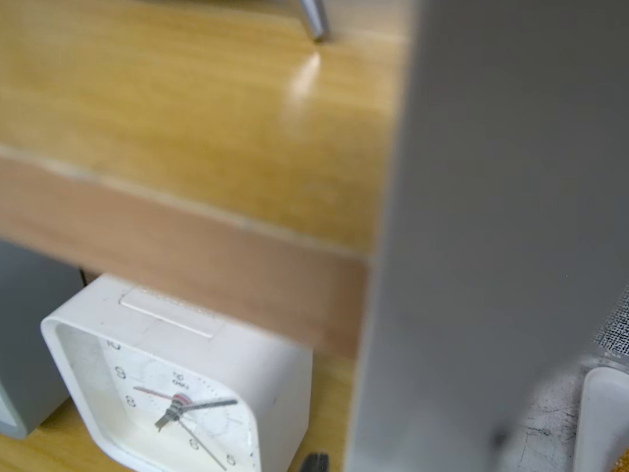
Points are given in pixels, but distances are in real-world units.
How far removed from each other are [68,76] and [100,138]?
21 millimetres

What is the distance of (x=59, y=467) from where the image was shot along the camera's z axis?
0.19 metres

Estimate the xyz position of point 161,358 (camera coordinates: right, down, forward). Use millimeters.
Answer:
(-46, 36, 125)

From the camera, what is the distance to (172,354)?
0.13 m

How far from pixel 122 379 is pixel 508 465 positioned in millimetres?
330

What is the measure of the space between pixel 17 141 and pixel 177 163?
0.073 ft

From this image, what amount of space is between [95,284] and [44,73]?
9.1 cm

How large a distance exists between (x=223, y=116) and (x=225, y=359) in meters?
0.08

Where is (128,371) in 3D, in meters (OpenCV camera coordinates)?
(-0.072, 0.050, 0.161)

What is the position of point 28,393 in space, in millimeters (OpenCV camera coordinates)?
(-123, 65, 183)

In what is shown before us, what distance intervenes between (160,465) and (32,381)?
6.5 centimetres

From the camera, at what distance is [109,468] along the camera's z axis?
0.620 feet

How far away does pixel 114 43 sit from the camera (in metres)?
0.08

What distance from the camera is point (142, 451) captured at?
18.0 cm

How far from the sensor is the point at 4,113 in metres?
0.06

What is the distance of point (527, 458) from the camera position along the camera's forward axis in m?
0.33

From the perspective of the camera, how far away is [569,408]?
36.1 cm

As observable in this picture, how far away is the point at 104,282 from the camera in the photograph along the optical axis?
14.8 cm
